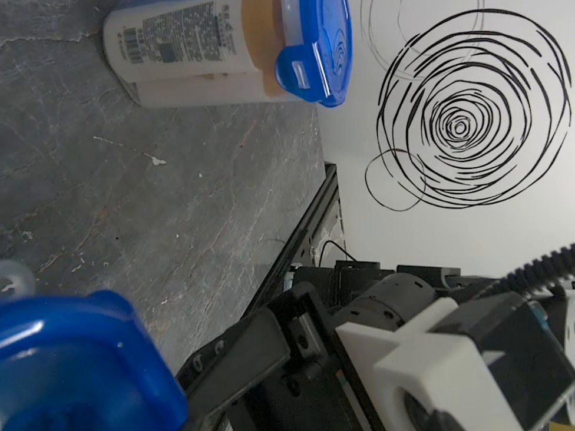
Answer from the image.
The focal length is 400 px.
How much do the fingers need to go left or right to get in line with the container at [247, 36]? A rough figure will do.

Roughly 4cm to the left.

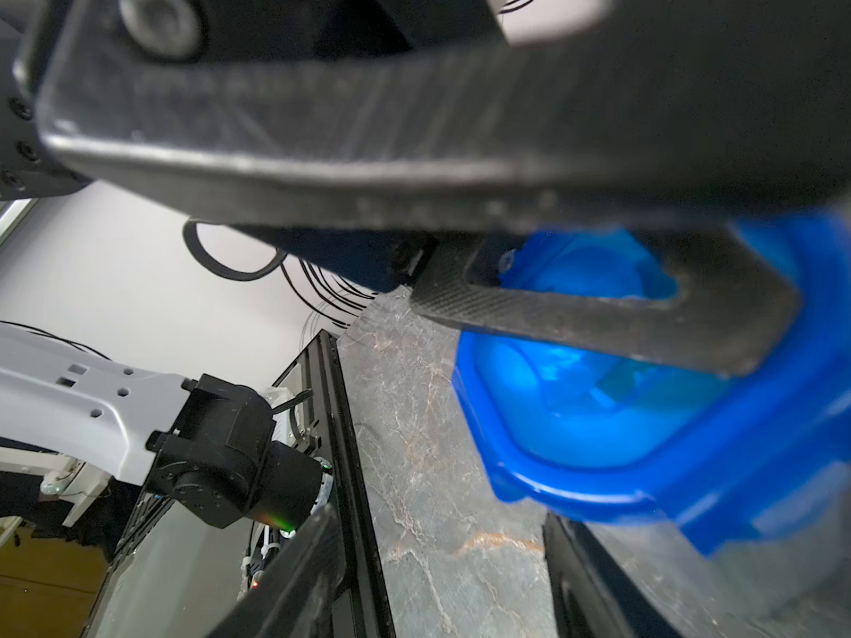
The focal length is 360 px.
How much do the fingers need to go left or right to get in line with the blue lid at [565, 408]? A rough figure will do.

Roughly 3cm to the right.

